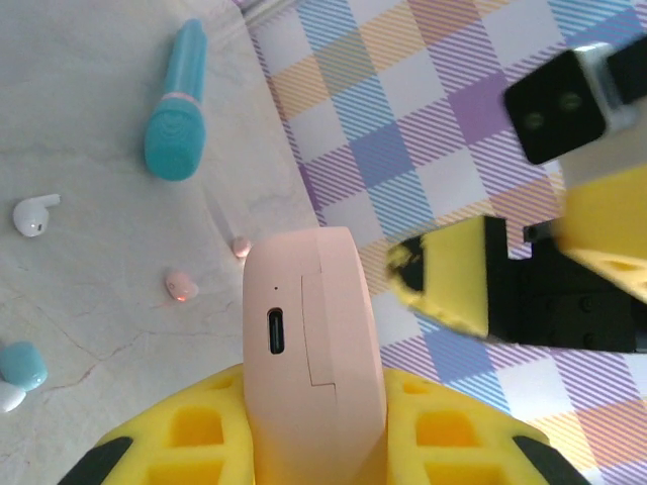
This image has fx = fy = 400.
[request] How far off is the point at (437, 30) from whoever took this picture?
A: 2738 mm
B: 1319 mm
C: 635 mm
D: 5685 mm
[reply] C: 635 mm
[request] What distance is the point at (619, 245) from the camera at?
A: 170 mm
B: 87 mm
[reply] B: 87 mm
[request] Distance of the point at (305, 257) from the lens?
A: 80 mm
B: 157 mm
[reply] A: 80 mm
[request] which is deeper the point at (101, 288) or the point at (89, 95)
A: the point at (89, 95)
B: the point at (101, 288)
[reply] A: the point at (89, 95)
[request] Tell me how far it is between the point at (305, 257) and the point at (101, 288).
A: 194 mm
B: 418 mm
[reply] A: 194 mm
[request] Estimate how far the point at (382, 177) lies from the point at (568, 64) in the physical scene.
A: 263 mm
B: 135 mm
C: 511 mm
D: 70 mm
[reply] C: 511 mm
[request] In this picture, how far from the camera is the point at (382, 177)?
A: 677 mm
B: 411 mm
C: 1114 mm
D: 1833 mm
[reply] A: 677 mm
